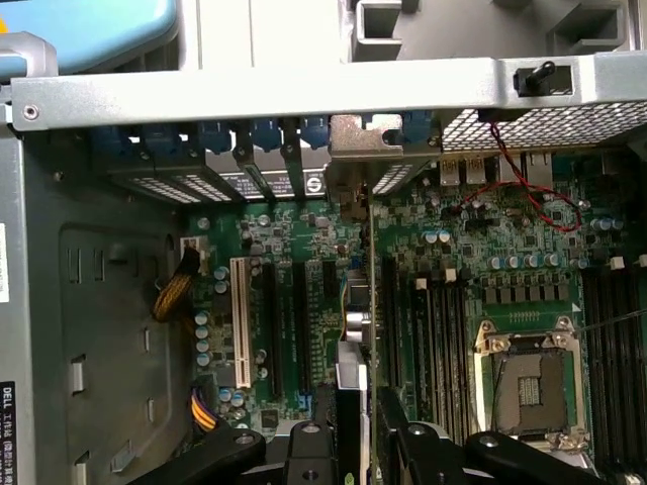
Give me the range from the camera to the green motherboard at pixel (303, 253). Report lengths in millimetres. ~277 mm
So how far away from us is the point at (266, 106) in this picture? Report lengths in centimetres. ~12.7 cm
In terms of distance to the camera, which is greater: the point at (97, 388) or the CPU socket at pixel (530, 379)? the CPU socket at pixel (530, 379)
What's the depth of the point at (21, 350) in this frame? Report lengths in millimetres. ~128 mm
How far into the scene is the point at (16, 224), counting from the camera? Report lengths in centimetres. ~12.8 cm
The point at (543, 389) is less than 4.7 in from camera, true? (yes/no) no
